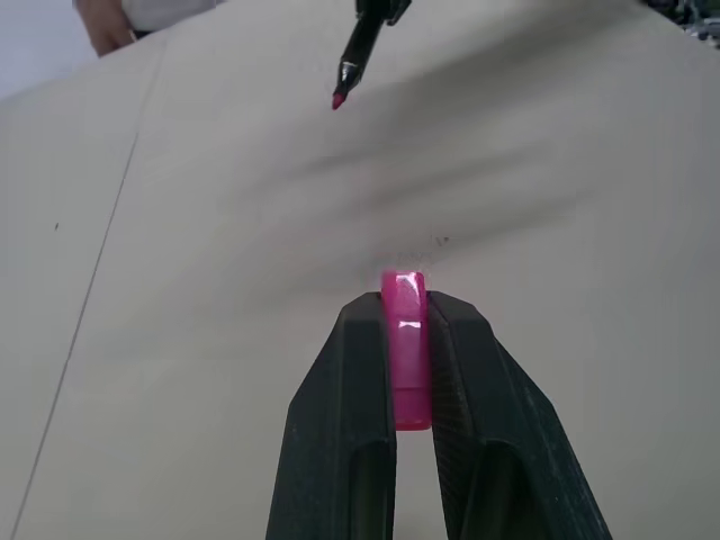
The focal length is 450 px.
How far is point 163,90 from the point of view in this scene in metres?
0.44

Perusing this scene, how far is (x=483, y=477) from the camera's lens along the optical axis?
0.200 feet

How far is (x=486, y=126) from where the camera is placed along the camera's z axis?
0.819ft

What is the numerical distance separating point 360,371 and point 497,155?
0.644ft

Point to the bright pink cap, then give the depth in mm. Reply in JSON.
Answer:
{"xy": [405, 339], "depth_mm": 87}

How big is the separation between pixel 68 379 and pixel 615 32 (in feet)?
1.26

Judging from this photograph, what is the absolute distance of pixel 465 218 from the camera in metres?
0.21

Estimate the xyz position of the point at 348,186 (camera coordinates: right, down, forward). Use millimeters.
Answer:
(-7, -49, 254)

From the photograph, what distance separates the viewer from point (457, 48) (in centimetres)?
31.0

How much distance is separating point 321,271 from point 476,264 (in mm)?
75

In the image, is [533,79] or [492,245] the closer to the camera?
[492,245]

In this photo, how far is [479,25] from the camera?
324 mm

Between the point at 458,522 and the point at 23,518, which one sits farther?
the point at 23,518

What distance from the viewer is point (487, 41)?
0.31m

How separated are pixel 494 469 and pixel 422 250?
15.5cm

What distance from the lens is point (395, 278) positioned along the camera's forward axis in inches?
3.67

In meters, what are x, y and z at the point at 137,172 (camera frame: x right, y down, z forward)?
(-0.178, -0.078, 0.350)

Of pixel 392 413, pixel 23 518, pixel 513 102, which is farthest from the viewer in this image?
pixel 513 102
